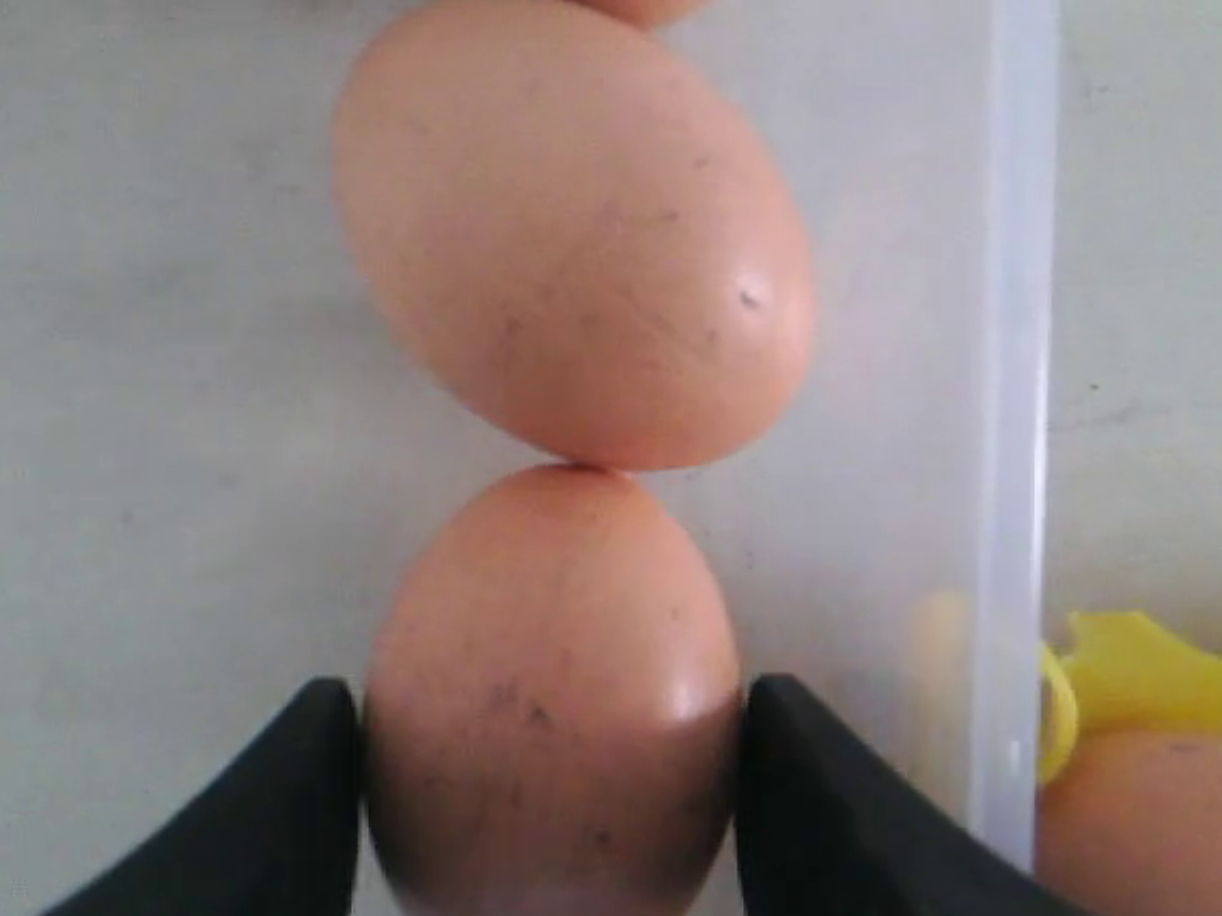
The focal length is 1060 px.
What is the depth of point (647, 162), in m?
0.099
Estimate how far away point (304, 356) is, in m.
0.141
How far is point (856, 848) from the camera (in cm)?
8.6
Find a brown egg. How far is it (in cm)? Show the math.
Pixel: (554, 688)
Opposite edges: (367, 729), (736, 729)
Apparent size = 736 - 367 = 369 px
True size: about 3.7 cm
Distance from the camera = focal length * true size / apparent size = 1060 * 3.7 / 369 = 10.6 cm
